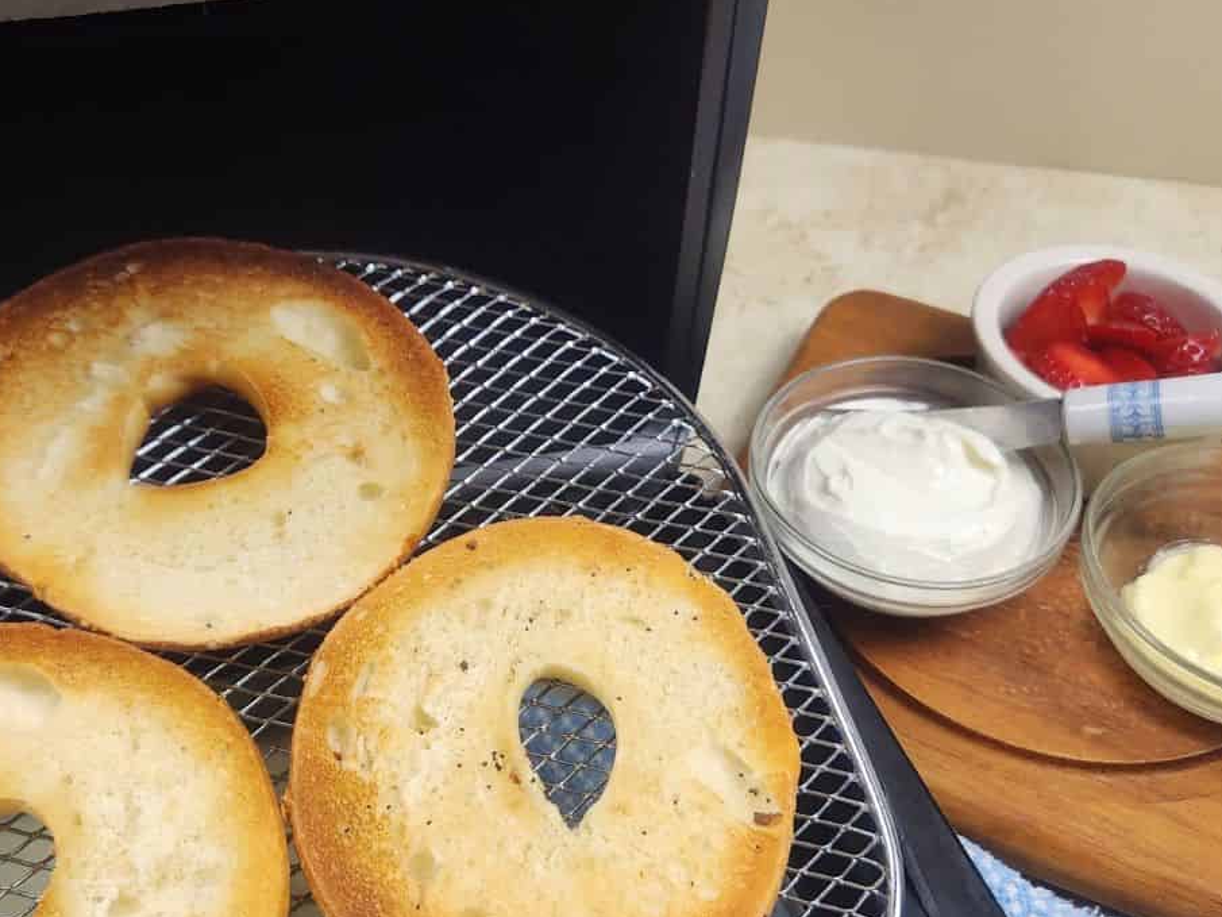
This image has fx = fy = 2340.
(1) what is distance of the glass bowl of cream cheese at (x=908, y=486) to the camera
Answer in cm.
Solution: Approx. 62.6 cm
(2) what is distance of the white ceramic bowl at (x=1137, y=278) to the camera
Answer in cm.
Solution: Approx. 68.5 cm
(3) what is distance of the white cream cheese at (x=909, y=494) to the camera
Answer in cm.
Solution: Approx. 62.5 cm
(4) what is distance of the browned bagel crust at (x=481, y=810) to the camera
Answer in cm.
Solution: Approx. 49.0 cm
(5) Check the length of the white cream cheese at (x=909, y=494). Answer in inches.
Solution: Approx. 2.9 in
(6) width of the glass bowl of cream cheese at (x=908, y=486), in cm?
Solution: Approx. 8.8 cm
